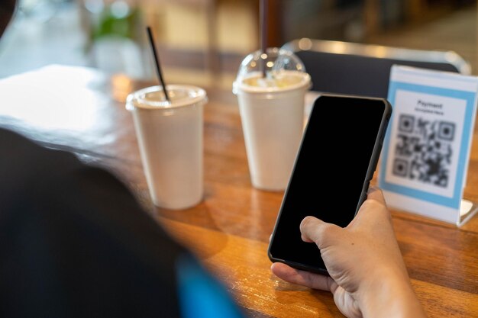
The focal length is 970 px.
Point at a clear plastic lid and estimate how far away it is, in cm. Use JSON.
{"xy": [272, 70], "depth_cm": 112.9}
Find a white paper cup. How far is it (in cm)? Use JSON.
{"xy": [170, 142], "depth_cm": 106.0}
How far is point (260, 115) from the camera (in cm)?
110.1
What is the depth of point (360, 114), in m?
0.967
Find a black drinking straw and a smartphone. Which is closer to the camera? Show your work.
Black drinking straw: at (157, 63), depth ≈ 107.3 cm
Smartphone: at (329, 173), depth ≈ 95.5 cm
Comparison: 95.5 < 107.3
Closer: smartphone
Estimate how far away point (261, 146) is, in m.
1.117
